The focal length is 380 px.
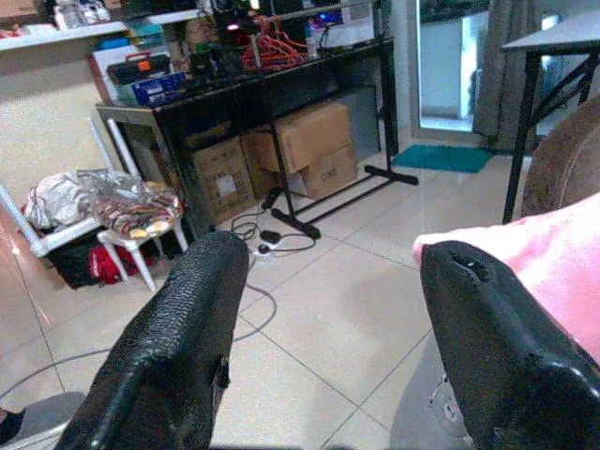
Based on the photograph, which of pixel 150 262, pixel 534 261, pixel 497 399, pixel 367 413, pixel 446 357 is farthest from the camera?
pixel 150 262

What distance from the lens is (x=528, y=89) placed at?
3.460ft

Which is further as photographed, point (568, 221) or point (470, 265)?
point (568, 221)

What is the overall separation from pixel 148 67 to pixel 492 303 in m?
1.932

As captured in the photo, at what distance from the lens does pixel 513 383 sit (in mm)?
62

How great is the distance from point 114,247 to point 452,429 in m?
1.462

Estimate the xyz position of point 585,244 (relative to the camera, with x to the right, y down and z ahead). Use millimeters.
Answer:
(203, 13, 277)

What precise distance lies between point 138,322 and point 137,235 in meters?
1.509

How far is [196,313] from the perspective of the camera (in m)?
0.066

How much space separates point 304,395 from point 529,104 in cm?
102.5

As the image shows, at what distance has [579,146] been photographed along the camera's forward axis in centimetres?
70.6

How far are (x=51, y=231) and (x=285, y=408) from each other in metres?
1.296

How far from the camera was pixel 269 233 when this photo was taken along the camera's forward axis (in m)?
1.652

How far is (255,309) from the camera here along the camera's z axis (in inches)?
53.69

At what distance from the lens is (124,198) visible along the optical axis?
1.384 meters

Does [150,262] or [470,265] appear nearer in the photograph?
[470,265]

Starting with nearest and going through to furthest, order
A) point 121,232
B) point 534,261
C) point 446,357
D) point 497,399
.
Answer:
point 497,399 < point 446,357 < point 534,261 < point 121,232

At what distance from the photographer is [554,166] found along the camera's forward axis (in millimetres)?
722

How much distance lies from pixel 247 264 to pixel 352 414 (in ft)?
3.274

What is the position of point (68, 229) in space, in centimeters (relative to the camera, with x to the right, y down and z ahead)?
(-100.8, 1.2, 160.4)

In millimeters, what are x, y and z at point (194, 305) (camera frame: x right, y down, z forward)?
(-20, 14, 67)

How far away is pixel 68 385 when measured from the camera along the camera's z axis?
3.971 ft
